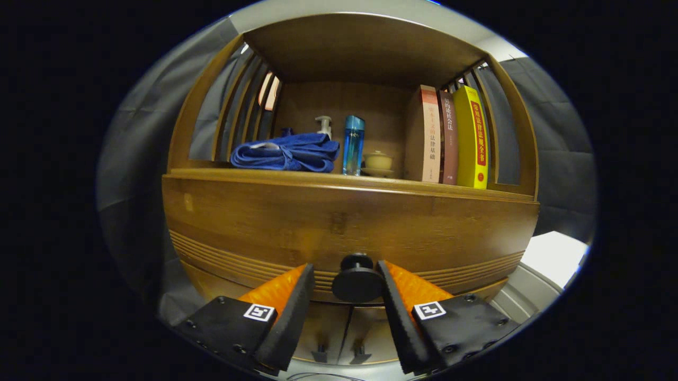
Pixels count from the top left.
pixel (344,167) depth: 46 centimetres
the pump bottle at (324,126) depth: 45 centimetres
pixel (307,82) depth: 46 centimetres
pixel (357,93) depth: 47 centimetres
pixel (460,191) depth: 14 centimetres
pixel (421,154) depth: 35 centimetres
